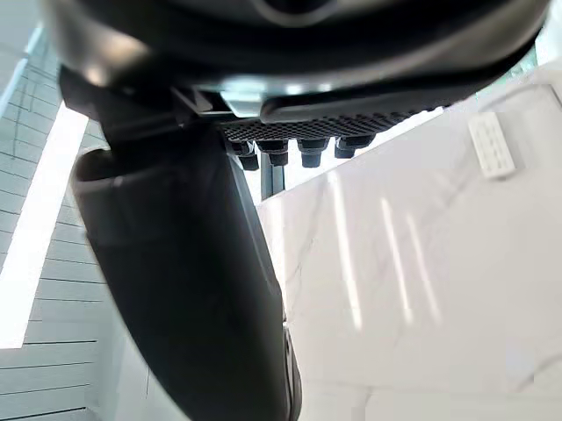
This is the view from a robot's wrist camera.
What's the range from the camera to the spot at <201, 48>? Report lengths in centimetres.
It's 4.3 cm away.

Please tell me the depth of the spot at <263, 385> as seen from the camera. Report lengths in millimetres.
Looks like 68 mm.

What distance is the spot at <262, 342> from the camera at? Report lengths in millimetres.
It's about 67 mm away.

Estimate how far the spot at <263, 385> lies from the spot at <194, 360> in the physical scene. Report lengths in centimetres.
Roughly 2.0 cm.

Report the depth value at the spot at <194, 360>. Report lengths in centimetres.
5.9 cm.

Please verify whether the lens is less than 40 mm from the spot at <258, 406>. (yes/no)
No

